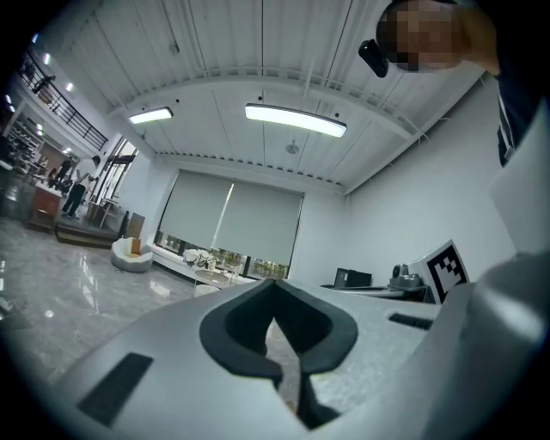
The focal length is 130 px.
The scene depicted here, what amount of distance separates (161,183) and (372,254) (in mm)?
4926

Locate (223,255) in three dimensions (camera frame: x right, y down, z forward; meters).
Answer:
(-1.122, 0.843, 2.708)

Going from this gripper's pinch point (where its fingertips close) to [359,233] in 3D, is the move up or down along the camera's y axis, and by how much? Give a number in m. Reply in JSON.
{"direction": "down", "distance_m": 0.242}

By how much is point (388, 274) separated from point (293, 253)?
1.805 meters

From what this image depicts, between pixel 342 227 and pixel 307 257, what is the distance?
3.549 ft

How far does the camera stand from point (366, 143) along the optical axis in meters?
1.585

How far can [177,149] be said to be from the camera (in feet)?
8.740

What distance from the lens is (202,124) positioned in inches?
73.20

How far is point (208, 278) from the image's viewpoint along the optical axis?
7.460 feet

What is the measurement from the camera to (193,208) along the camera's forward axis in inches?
114.27

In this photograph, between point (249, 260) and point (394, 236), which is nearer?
point (394, 236)

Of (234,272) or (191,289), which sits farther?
(234,272)

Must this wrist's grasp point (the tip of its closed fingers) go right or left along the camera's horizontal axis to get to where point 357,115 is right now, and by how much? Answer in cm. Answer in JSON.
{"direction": "right", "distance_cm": 106.0}

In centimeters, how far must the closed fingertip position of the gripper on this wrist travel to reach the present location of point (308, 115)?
158.4

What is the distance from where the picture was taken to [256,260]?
2716mm

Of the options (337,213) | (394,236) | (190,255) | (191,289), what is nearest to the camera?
(394,236)

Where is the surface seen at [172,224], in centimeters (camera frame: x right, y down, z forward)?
(-256.2, 17.9, 279.8)

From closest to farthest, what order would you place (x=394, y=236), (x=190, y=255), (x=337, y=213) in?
(x=394, y=236) → (x=190, y=255) → (x=337, y=213)

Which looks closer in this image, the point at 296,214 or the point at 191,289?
the point at 191,289

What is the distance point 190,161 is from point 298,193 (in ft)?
9.490

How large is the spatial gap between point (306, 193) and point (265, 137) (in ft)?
5.073

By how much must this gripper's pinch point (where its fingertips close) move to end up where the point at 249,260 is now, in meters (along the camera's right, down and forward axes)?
(-0.528, 0.882, 2.596)

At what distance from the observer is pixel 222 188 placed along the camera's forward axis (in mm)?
3036

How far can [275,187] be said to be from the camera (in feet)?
10.116

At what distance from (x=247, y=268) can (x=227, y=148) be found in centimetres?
261.8

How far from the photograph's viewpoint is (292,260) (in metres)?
2.656

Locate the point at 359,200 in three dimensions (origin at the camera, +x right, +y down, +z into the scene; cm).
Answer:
(177.6, -35.3, 239.0)
